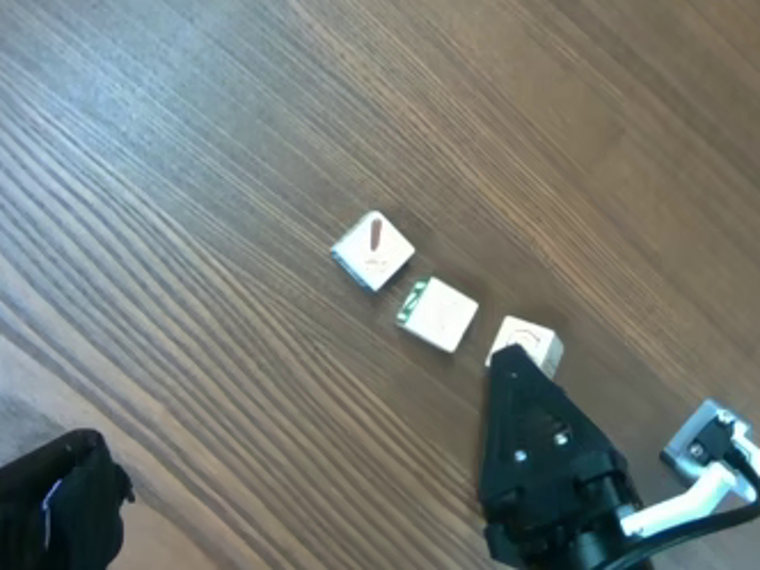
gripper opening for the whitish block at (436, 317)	3.5 centimetres
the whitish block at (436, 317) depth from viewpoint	39.0 centimetres
